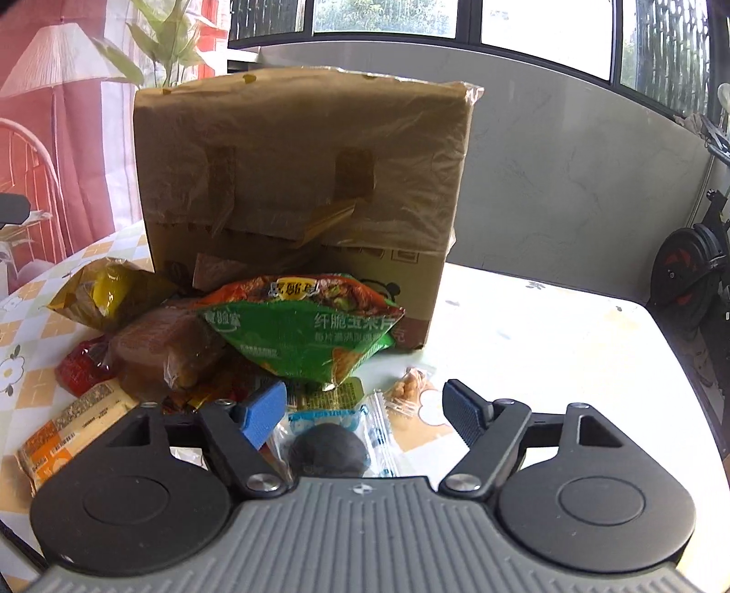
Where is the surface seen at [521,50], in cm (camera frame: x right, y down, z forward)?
(71.6, -113.0, 109.8)

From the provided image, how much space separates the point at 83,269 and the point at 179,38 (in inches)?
24.74

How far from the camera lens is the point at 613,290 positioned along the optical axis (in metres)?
1.438

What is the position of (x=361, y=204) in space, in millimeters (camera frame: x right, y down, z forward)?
(-1, -69, 236)

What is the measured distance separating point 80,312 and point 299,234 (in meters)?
0.218

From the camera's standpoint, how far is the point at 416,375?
0.845 ft

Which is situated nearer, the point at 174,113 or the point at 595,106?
the point at 174,113

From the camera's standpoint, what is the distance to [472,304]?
0.372 meters

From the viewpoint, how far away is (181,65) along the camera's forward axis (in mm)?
550

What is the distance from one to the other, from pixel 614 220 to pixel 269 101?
5.466 feet

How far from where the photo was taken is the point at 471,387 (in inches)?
10.38

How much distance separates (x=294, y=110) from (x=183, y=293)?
0.214m

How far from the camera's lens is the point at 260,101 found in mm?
202

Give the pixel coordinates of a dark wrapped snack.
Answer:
[329,449]

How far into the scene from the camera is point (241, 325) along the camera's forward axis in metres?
0.197

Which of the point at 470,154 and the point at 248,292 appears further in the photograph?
the point at 470,154

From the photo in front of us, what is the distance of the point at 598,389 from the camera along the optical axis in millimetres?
258

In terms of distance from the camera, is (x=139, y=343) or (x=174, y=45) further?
(x=174, y=45)
